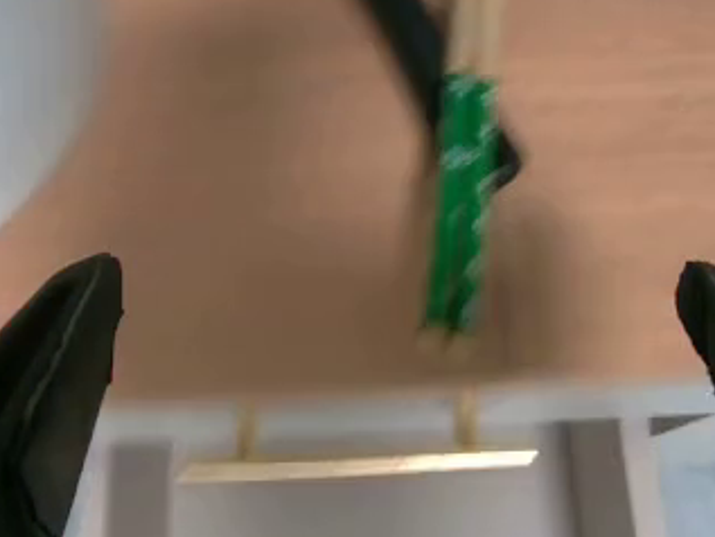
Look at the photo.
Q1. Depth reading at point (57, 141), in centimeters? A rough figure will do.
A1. 23 cm.

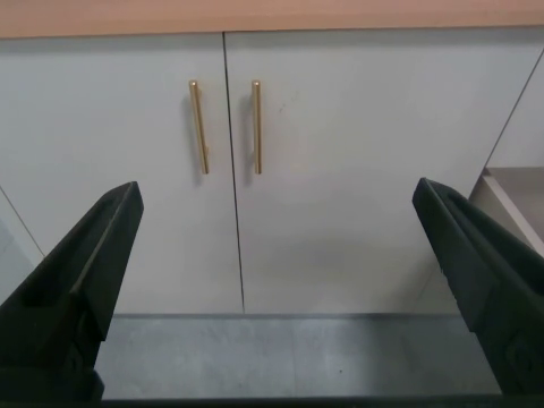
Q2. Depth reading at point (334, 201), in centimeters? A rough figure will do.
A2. 66 cm.

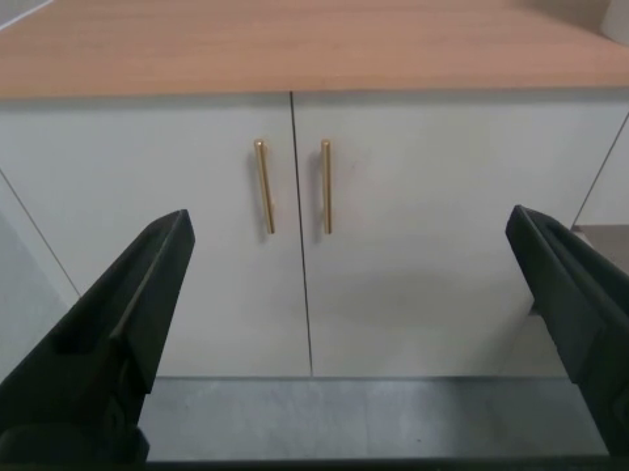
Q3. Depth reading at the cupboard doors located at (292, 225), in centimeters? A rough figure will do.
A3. 64 cm.

